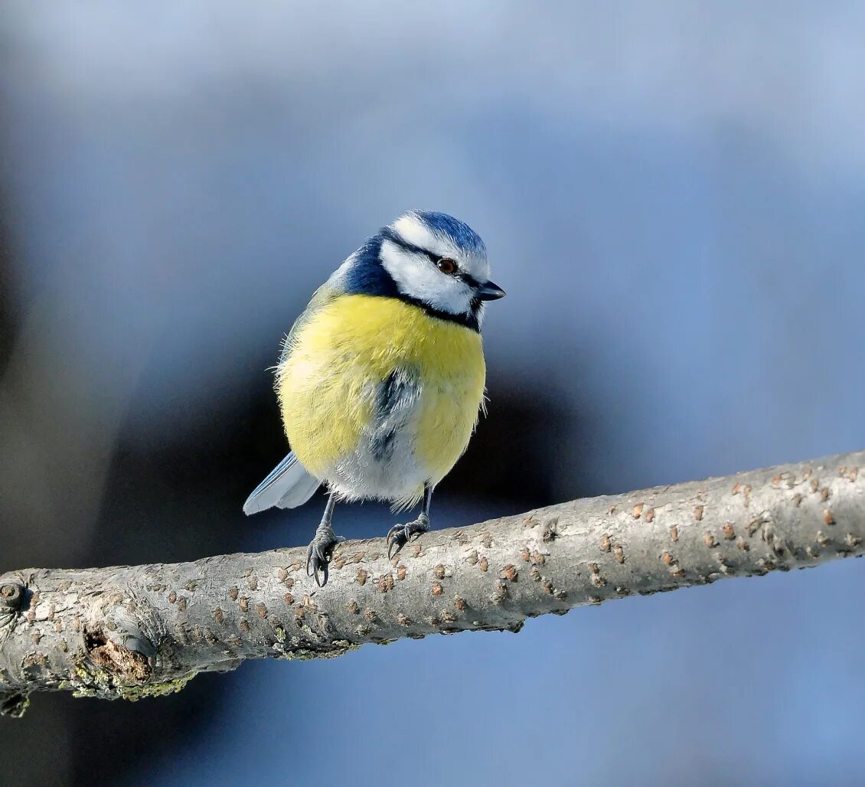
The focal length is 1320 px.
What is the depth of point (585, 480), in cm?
43.3
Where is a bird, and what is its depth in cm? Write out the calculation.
Position in the image: (383, 376)
Edges: (308, 573), (445, 215)
Apparent size = sqrt((445 - 308)^2 + (573 - 215)^2) = 383 px
True size ≈ 9.6 cm
Distance from the camera = focal length * true size / apparent size = 1320 * 9.6 / 383 = 33.1 cm
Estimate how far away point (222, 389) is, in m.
0.42
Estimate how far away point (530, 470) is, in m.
0.43
